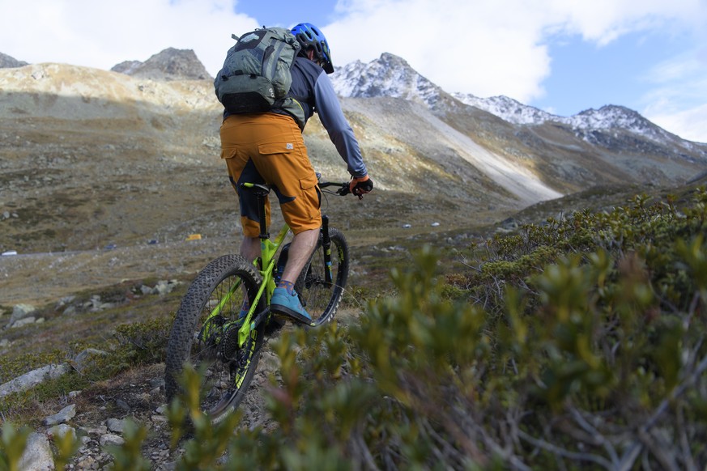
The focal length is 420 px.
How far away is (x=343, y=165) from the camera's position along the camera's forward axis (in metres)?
53.9

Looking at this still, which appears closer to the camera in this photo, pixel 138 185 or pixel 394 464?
pixel 394 464

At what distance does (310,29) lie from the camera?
155 inches

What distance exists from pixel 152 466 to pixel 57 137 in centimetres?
6902

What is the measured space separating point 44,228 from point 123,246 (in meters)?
10.1

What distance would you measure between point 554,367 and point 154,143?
223 ft

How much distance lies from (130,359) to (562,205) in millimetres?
28133

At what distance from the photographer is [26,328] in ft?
36.9

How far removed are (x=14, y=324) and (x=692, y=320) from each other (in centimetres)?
1562

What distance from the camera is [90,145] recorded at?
5616 centimetres

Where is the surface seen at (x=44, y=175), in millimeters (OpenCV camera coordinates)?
(-34109, -6652, 46438)

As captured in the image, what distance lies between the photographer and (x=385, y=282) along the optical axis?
863 cm

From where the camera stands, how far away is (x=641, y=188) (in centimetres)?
2672

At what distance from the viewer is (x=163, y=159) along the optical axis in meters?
54.4

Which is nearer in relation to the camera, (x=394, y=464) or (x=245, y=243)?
(x=394, y=464)

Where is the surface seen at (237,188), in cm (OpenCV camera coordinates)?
(-102, -42, 372)

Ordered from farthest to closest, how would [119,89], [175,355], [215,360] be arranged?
[119,89] → [215,360] → [175,355]

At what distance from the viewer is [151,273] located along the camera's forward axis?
1878cm

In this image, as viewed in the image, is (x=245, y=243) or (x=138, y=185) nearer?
(x=245, y=243)

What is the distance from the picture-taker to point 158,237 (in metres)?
34.6

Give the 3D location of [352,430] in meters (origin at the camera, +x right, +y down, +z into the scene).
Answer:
(0.00, 0.63, 1.36)

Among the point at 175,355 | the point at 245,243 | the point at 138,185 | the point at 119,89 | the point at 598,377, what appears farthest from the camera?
the point at 119,89

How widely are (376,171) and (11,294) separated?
1692 inches
